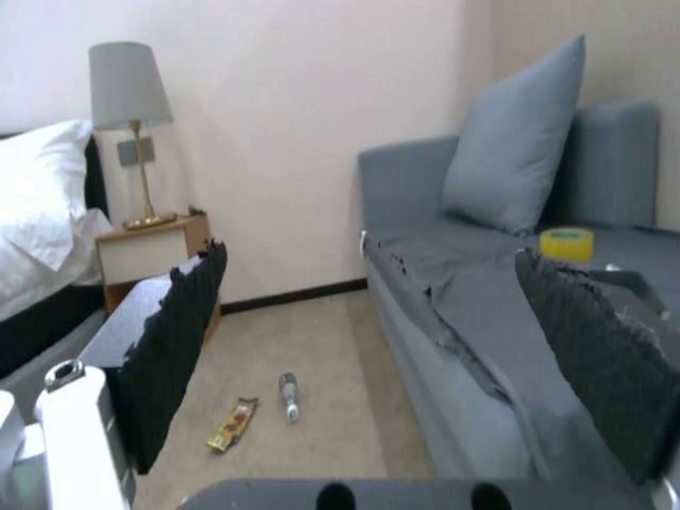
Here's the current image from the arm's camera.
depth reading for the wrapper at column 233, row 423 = 1.06 metres
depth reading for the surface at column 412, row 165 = 1.72 metres
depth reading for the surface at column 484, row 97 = 1.46 metres
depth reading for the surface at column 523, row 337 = 0.56 metres
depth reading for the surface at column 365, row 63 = 1.80 metres
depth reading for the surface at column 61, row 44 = 1.67 metres
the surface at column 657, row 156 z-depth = 1.01 metres
